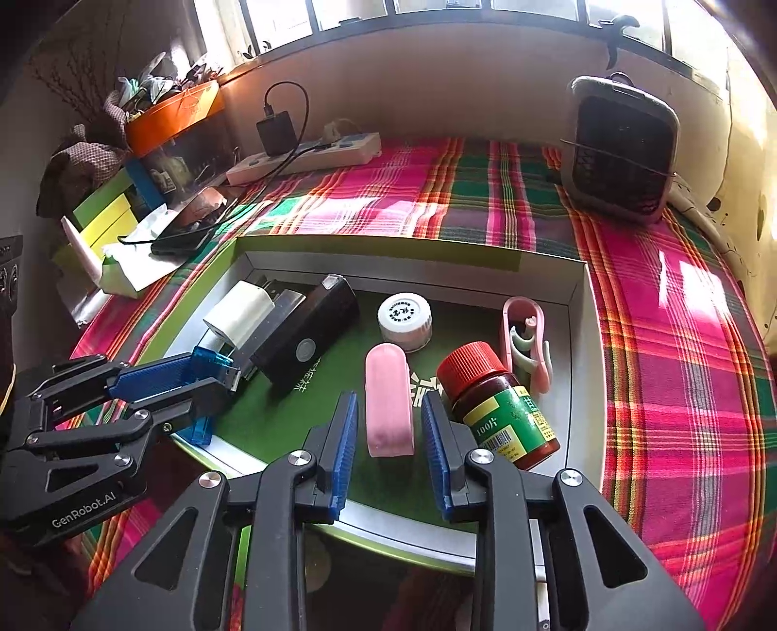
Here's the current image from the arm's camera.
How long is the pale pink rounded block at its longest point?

4.8 centimetres

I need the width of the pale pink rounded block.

1.8 centimetres

